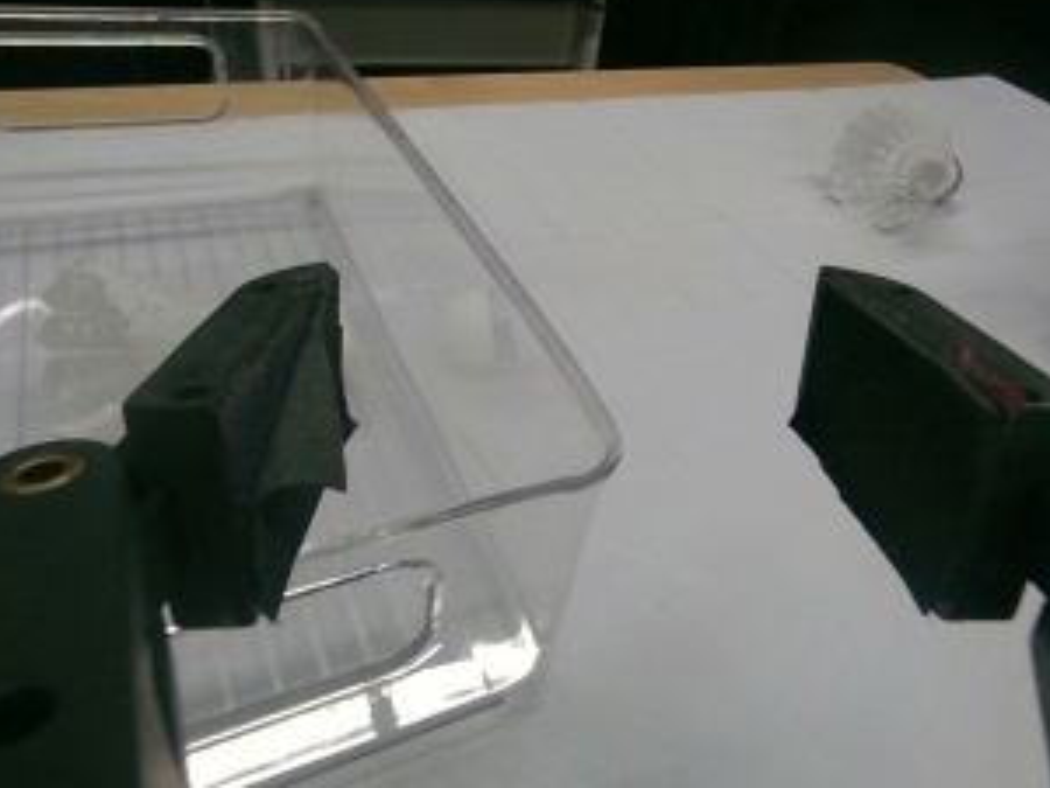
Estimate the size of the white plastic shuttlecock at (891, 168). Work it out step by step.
Physical size: about 6.0 cm
Opposite edges: (858, 121), (922, 212)
Size in the image = sqrt((922 - 858)^2 + (212 - 121)^2) = 111 px
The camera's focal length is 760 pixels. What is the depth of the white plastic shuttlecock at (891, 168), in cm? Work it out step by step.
Distance from the camera = focal length * physical size / size in the image = 760 * 6.0 / 111 = 41.1 cm
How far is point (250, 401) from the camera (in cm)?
7.9
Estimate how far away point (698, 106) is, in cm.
50.0
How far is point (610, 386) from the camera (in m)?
0.271
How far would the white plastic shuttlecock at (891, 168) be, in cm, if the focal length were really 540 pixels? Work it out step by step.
Distance from the camera = focal length * physical size / size in the image = 540 * 6.0 / 111 = 29.2 cm
